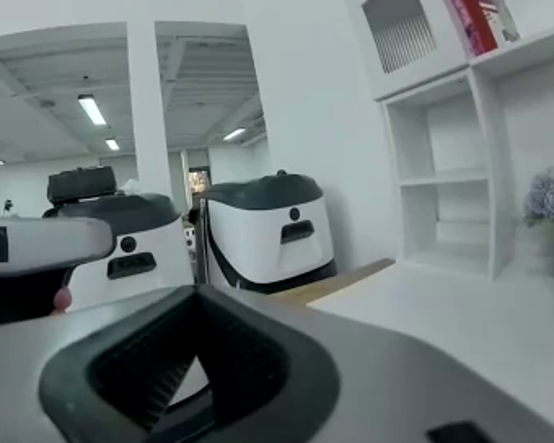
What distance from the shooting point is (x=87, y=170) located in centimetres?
72.7

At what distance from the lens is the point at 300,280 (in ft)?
3.455

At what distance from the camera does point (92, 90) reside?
81.71 inches

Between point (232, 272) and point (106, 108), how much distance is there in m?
3.203

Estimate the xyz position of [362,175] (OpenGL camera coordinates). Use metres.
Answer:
(0.395, 0.198, -1.140)

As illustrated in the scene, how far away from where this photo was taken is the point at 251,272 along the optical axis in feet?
3.181

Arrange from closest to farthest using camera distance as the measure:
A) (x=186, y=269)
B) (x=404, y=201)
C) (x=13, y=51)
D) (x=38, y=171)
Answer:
(x=404, y=201) → (x=186, y=269) → (x=13, y=51) → (x=38, y=171)

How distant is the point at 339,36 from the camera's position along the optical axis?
97.6 cm

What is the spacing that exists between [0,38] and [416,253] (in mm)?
2615

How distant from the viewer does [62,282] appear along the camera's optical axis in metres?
0.126

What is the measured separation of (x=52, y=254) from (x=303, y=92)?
57.21 inches

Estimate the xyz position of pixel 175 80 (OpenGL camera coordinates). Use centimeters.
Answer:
(-113.3, 163.3, -237.4)

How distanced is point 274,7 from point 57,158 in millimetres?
4728

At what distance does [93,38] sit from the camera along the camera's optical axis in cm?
113.1

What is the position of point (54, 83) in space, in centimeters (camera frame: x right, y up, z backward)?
(-247.6, 148.2, -173.3)

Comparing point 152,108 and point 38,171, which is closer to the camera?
point 152,108

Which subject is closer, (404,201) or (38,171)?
(404,201)

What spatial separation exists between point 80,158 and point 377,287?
5119 millimetres

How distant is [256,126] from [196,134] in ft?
4.088

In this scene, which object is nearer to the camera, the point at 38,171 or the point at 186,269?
the point at 186,269

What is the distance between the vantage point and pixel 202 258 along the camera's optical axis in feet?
3.814

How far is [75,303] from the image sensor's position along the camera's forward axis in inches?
24.11

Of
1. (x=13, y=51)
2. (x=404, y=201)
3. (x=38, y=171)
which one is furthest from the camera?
(x=38, y=171)
